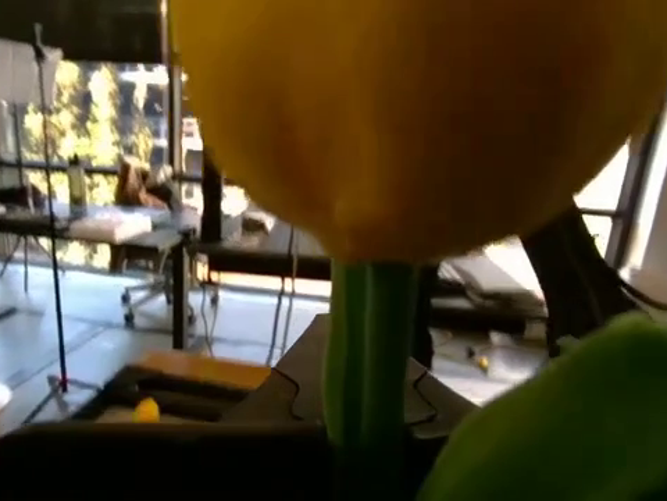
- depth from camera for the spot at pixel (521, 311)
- The camera is 103.7 centimeters from the spot at pixel (521, 311).
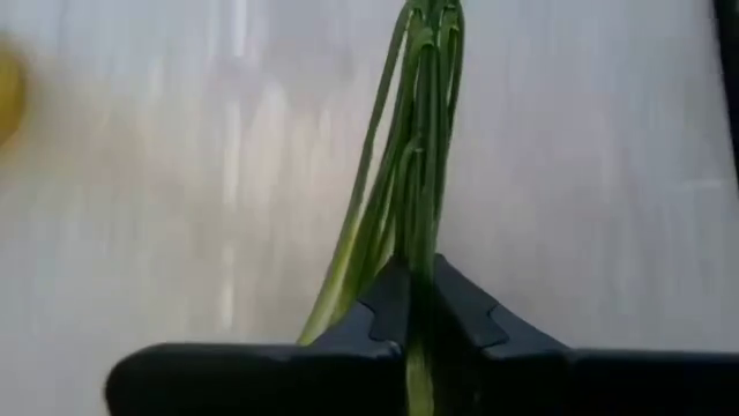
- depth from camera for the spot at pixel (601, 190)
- The camera is 15.4 centimeters from the spot at pixel (601, 190).
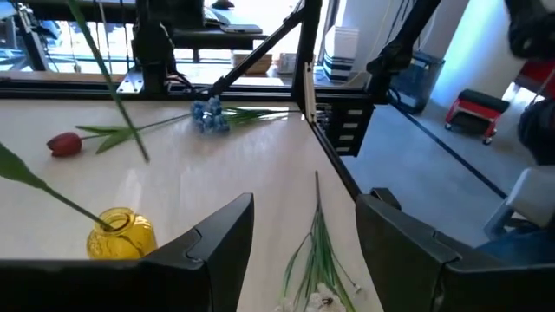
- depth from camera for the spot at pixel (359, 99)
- The camera is 84.3 centimeters from the spot at pixel (359, 99).
